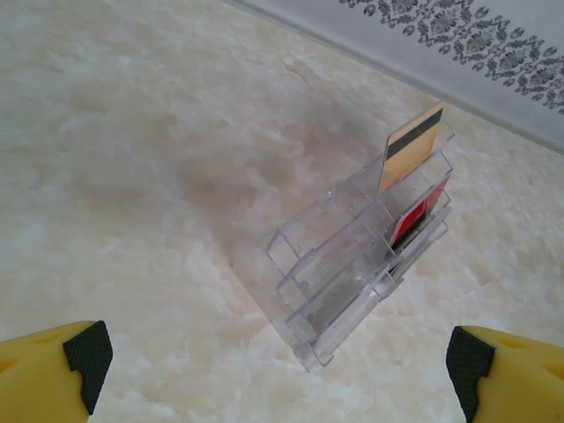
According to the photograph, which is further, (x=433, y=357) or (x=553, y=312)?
(x=553, y=312)

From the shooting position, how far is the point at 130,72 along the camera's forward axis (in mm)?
310

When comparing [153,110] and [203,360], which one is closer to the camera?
[203,360]

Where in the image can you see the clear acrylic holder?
[352,256]

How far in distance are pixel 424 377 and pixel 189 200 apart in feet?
0.85

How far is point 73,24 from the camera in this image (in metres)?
0.31

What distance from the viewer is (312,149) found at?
35.7 cm

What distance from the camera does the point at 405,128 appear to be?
0.25m

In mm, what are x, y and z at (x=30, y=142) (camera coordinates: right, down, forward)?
(-183, -54, 255)

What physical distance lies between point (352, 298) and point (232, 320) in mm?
112

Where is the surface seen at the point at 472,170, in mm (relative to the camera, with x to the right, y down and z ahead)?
(257, -57, 449)

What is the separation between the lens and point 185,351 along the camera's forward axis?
24.3 centimetres

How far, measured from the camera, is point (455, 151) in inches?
17.71

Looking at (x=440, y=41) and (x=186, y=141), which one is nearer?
(x=186, y=141)

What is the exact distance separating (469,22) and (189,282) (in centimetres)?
44.2

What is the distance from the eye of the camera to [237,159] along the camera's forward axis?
31.8 centimetres

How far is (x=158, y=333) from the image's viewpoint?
0.788ft

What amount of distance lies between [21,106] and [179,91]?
125 mm
